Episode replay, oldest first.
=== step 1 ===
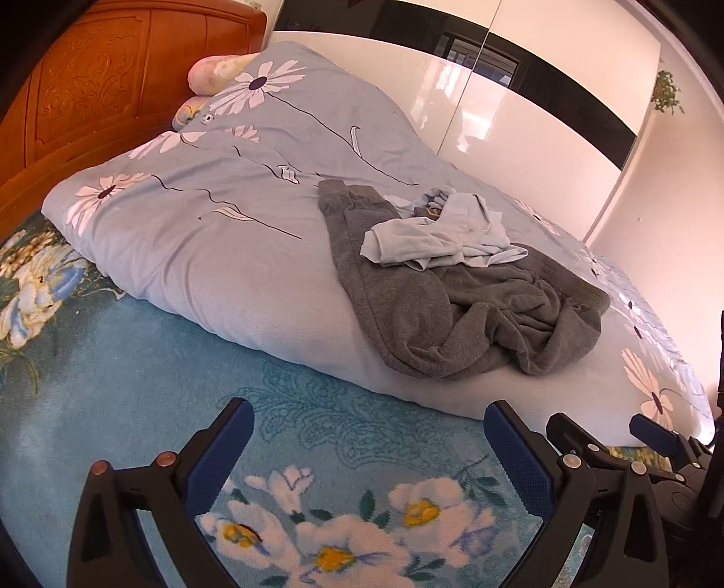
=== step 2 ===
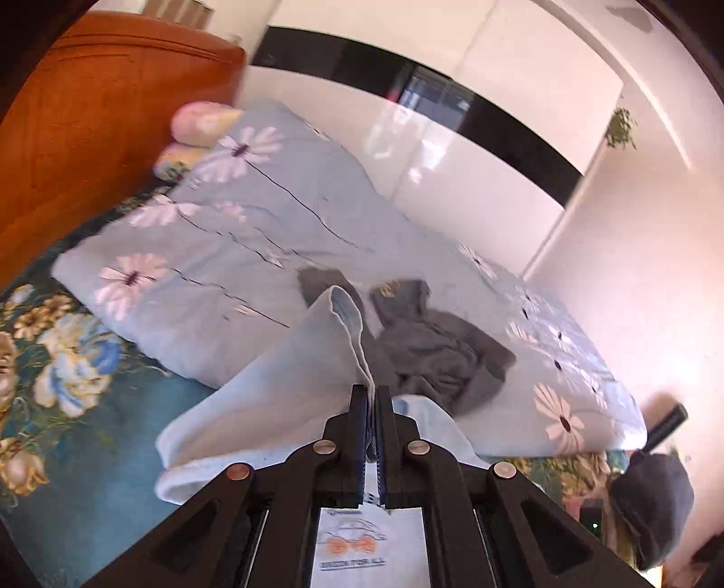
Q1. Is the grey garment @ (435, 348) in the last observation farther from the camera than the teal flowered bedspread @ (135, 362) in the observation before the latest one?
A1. Yep

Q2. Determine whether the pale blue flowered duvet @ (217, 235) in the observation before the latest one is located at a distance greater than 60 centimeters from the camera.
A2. Nope

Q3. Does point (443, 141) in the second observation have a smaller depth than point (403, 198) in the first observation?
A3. Nope

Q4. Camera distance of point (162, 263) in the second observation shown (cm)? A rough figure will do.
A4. 34

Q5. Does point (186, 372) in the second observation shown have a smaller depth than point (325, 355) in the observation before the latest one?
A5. Nope

